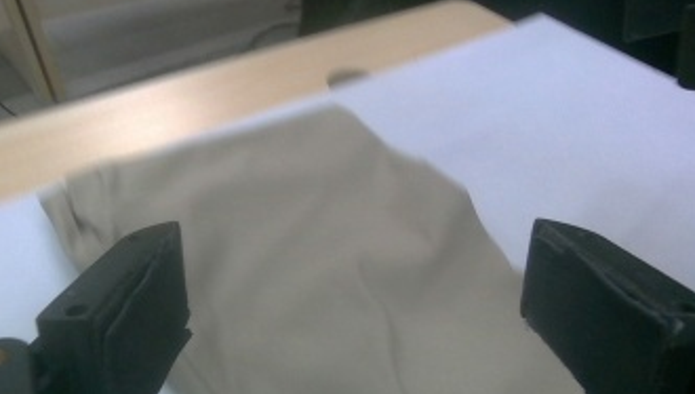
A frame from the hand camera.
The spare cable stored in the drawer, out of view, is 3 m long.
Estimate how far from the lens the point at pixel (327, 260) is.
About 9.3 in.
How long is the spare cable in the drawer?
3 m
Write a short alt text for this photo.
A blurry view of beige fabric on a white-covered wooden table between two dark gripper fingers.
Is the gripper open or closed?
The gripper is open, with its two fingers spread wide apart.
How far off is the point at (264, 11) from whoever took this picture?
About 74.6 in.
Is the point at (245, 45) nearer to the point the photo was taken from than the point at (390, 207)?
No.
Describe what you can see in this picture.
A piece of beige or grey-brown fabric lies on a white sheet that covers part of a light wooden table. Two dark gripper fingers come in from the left and right at the bottom of the view. The image is somewhat blurry, and the area behind the table is darker.
